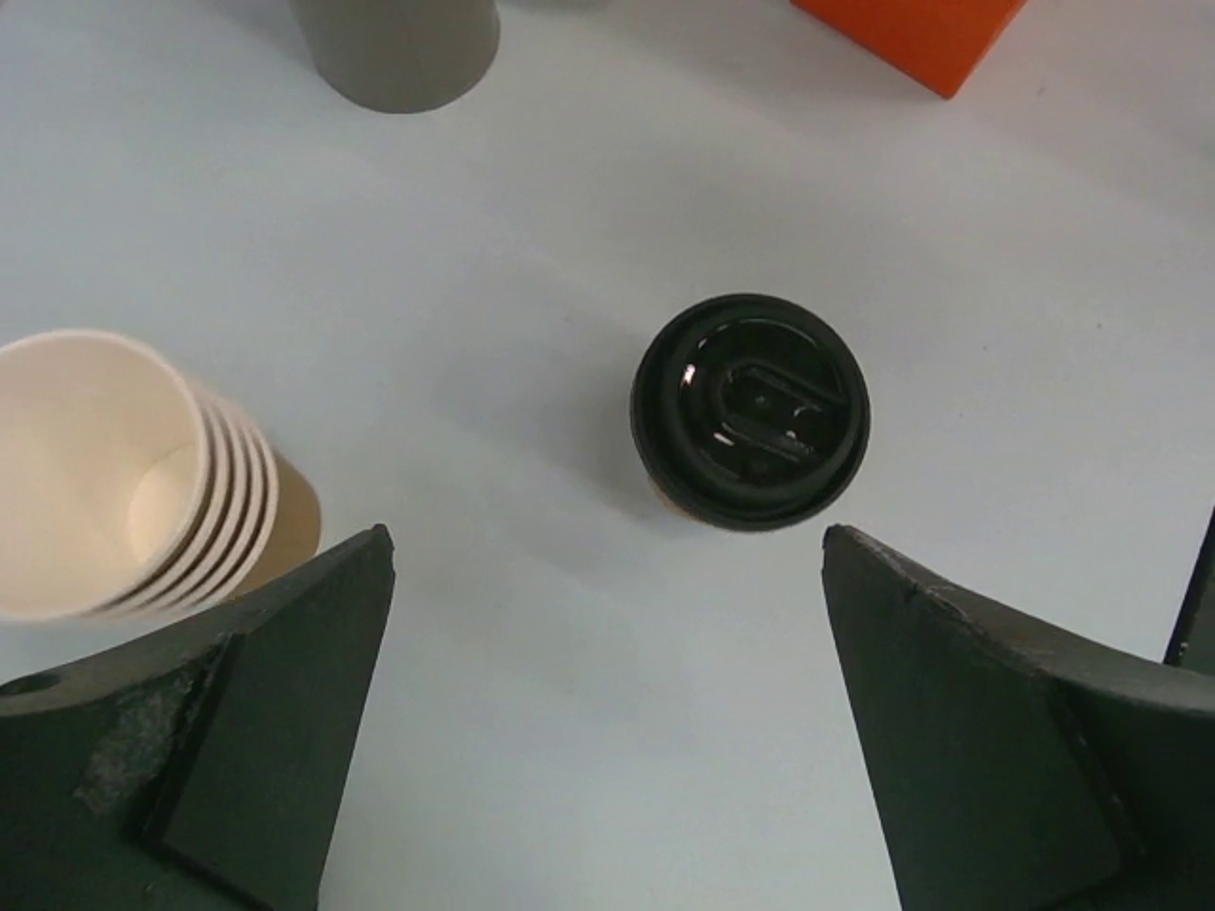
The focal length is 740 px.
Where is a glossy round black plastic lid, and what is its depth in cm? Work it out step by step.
Location: (748, 390)
Endpoints: (631, 411), (868, 411)
Size in pixels = 868 − 631 = 237 px
Physical size ≈ 8.3 cm
Depth = focal length × physical size / size in pixels = 740 × 8.3 / 237 = 25.9 cm
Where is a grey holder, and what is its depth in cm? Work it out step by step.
Location: (393, 55)
Endpoints: (314, 56), (492, 56)
Size in pixels = 492 − 314 = 178 px
Physical size ≈ 9.1 cm
Depth = focal length × physical size / size in pixels = 740 × 9.1 / 178 = 37.8 cm
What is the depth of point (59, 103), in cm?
39.0
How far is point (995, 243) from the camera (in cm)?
39.3
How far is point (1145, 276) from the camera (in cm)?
39.2
